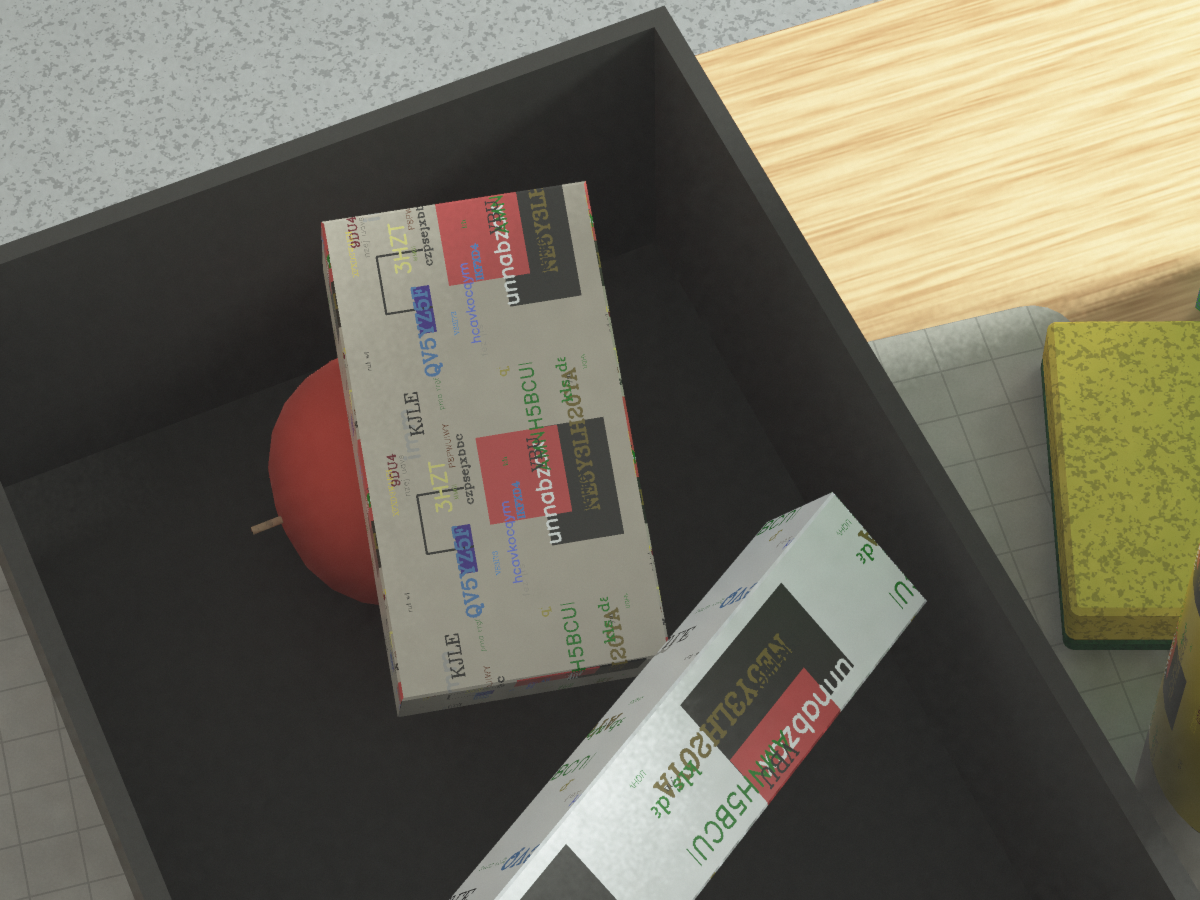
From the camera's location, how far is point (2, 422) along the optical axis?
3.390ft

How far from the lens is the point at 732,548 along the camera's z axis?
1044 mm

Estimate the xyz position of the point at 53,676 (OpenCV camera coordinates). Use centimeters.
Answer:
(-15.6, 6.4, 89.6)

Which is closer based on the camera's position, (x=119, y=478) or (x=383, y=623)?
(x=383, y=623)

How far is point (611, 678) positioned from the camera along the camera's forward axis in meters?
0.955

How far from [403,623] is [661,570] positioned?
0.163 m

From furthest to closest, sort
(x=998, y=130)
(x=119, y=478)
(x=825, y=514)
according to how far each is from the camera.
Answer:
(x=998, y=130) > (x=119, y=478) > (x=825, y=514)

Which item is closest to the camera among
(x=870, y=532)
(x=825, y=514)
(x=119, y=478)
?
(x=825, y=514)

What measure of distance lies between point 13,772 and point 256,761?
78 millimetres

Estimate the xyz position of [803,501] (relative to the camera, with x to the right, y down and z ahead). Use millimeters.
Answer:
(68, 17, 1054)

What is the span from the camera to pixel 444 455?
2.970ft

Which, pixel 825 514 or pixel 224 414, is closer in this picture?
pixel 825 514

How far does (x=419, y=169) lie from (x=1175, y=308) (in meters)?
0.274

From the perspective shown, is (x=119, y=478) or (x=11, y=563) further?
(x=119, y=478)

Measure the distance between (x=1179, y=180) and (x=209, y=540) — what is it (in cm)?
37.0

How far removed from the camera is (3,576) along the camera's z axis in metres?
1.048

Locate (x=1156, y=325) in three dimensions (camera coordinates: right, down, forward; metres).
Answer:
(0.188, -0.042, 1.061)

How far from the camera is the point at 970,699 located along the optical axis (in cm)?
95.8

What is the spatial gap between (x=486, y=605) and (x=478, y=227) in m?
0.111

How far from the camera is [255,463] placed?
106.6 centimetres

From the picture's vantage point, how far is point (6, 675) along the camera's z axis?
1028 mm

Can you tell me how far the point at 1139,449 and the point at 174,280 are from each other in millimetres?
320

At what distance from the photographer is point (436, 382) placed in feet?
2.980
